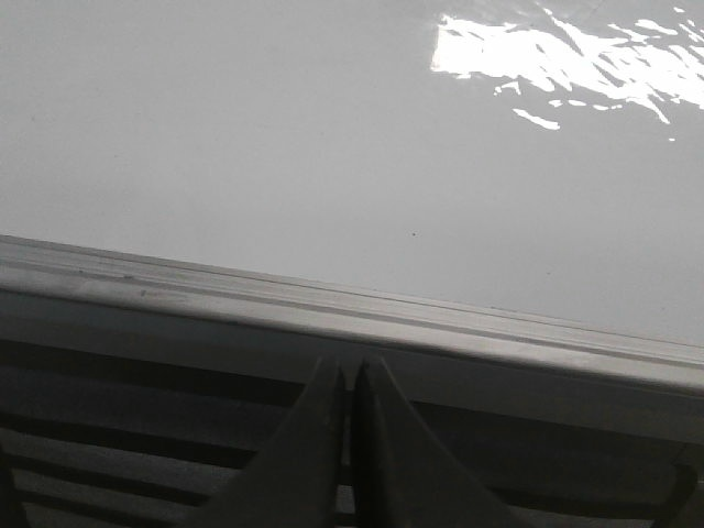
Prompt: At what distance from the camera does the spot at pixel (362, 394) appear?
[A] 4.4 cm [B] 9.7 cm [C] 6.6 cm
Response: B

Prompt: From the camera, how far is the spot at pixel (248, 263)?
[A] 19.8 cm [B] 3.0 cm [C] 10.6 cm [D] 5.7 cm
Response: A

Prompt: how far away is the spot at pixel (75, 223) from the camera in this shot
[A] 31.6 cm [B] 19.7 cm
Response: B

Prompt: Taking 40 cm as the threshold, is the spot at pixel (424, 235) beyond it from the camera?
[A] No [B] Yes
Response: A

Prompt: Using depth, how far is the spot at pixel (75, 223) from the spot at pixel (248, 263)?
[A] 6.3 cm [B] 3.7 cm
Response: A

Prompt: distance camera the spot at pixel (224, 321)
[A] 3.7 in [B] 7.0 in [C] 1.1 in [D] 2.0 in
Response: B

